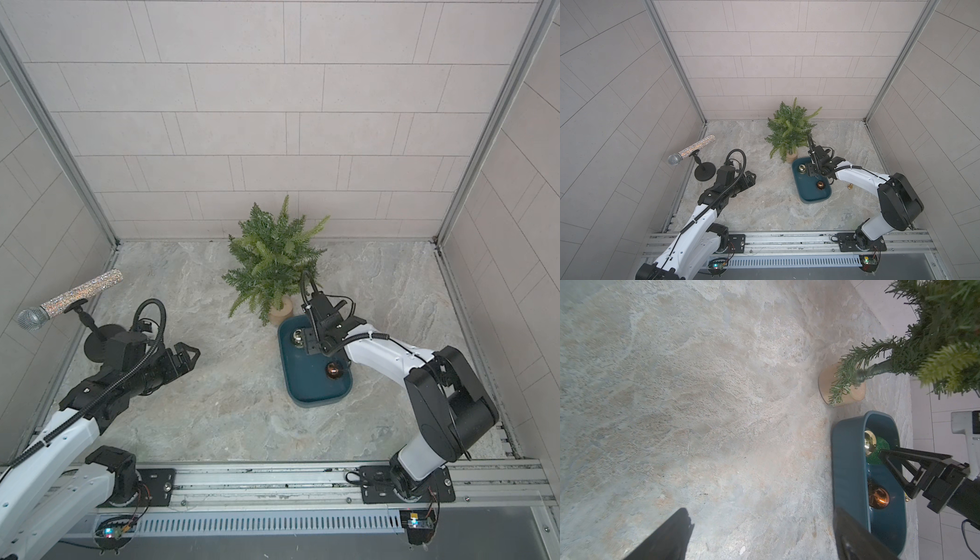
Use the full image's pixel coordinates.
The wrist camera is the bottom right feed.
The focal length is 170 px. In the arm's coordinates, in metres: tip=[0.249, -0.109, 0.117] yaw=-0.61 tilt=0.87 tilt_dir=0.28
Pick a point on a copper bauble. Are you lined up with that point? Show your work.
Copper bauble: pixel (878, 498)
Going straight down, the gripper lands at: (703, 482)
Error right in the image: about 0.351 m
Error up in the image: about -0.064 m
Image right, in the arm's axes = (cos(yaw), sin(yaw)) = (cos(-0.61), sin(-0.61)) = (0.820, -0.573)
Image up, in the arm's axes = (-sin(yaw), cos(yaw)) = (0.573, 0.820)
Move = error right * image right + error up * image up = 0.351 * (0.820, -0.573) + (-0.064) * (0.573, 0.820) = (0.251, -0.254) m
Target = tip + move = (0.249, -0.109) + (0.251, -0.254) = (0.500, -0.363) m
Distance to move = sqrt(0.251^2 + (-0.254)^2) = 0.357 m
Lined up (within 0.02 m)? 0.357 >= 0.02, so no
